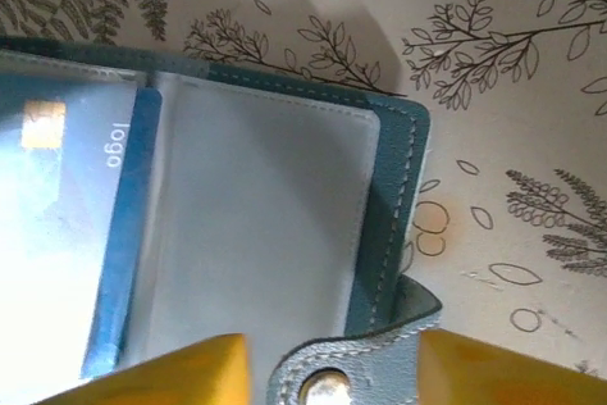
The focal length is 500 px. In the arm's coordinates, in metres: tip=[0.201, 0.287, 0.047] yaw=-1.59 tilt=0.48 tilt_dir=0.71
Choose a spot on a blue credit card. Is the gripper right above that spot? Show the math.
Blue credit card: pixel (126, 232)
Where the gripper would land: (335, 356)
Offset right in the image ≈ -0.061 m
Offset up in the image ≈ 0.017 m
Image right, in the arm's axes = (cos(yaw), sin(yaw)) = (cos(-1.59), sin(-1.59)) = (-0.019, -1.000)
Image up, in the arm's axes = (-sin(yaw), cos(yaw)) = (1.000, -0.019)
Move = offset right · image right + offset up · image up = -0.061 · (-0.019, -1.000) + 0.017 · (1.000, -0.019) = (0.018, 0.061) m
Goal = tip + move = (0.201, 0.287) + (0.018, 0.061) = (0.219, 0.348) m
Distance to move = √(0.018² + 0.061²) = 0.064 m
Lined up (within 0.02 m)? 0.064 ≥ 0.02, so no
